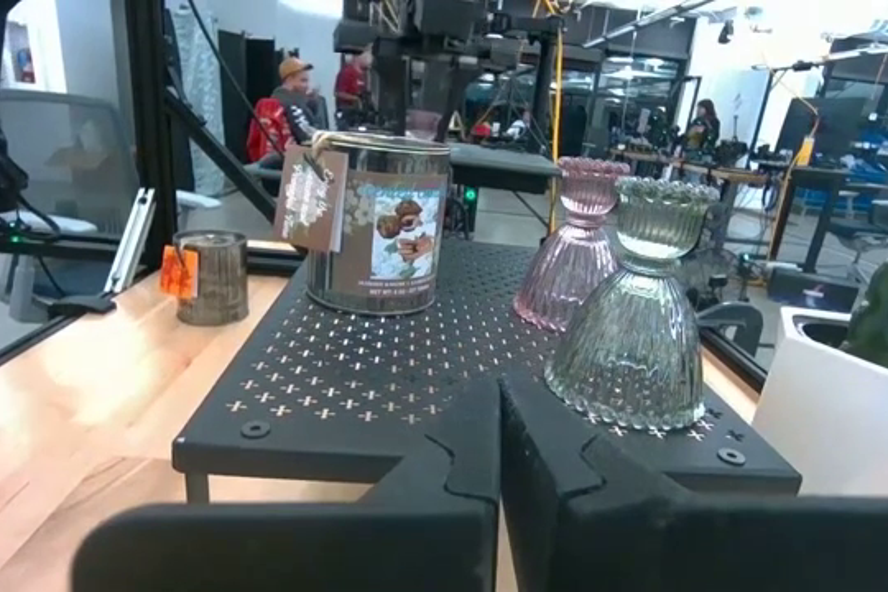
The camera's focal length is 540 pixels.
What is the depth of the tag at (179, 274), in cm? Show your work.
True size ≈ 4.4 cm
Endpoints: (179, 257), (179, 298)
Apparent size = 298 - 257 = 41 px
Depth = focal length · true size / apparent size = 540 · 4.4 / 41 = 58.0 cm
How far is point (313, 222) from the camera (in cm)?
27.0
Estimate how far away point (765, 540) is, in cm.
3.5
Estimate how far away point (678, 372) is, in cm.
21.1
